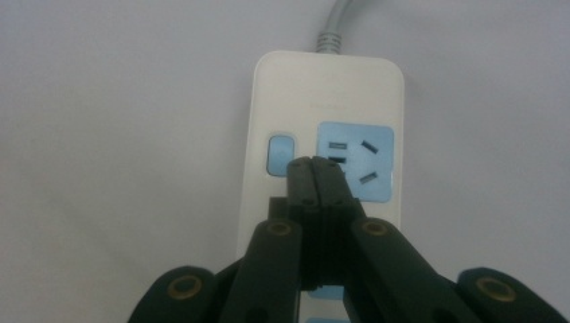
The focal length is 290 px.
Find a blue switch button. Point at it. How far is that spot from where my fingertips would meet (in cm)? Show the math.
Where the fingertips would meet: at (307, 178), depth ≈ 11.2 cm
Blue switch button: at (281, 143), depth ≈ 13.2 cm
Forward = object depth − fingertip depth = 13.2 − 11.2 = 2.0 cm
Right of the fingertips ≈ -1.0 cm
Down from the fingertips ≈ -1.5 cm
Total distance = √(forward² + right² + down²) = √(2.0² + (-1.0)² + (-1.5)²) = 2.7 cm
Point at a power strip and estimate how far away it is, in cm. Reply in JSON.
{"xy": [327, 111], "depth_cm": 13.5}
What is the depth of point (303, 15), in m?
0.172
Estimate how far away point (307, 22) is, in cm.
17.1
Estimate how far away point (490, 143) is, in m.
0.163
